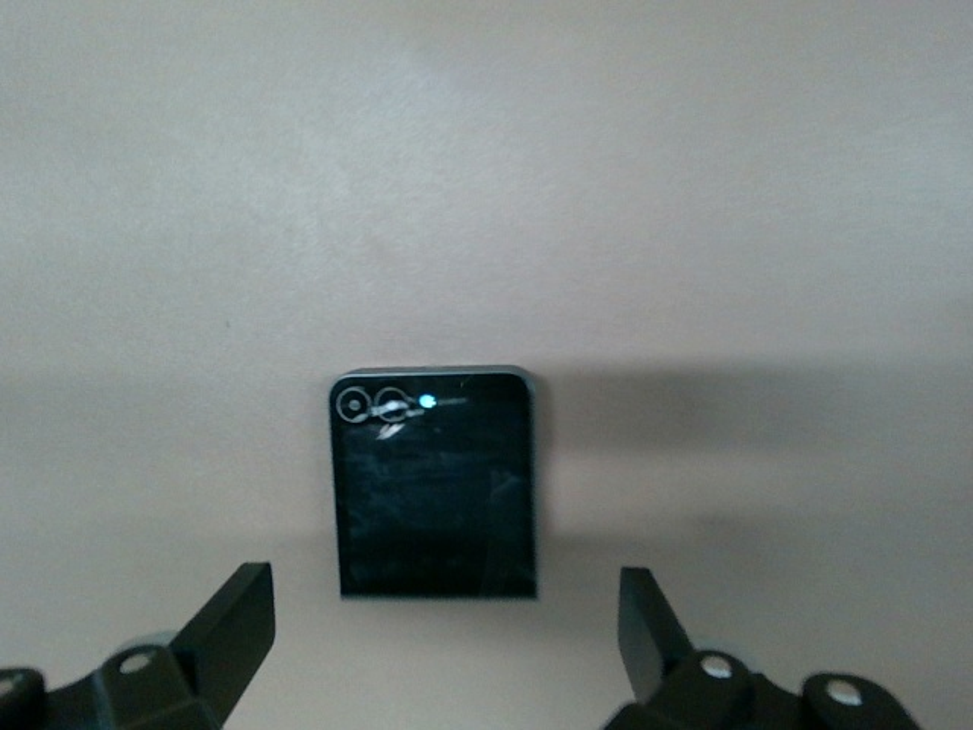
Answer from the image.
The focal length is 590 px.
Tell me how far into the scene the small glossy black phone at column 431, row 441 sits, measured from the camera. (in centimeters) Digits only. 19.9
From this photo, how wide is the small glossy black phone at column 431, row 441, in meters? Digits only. 0.069
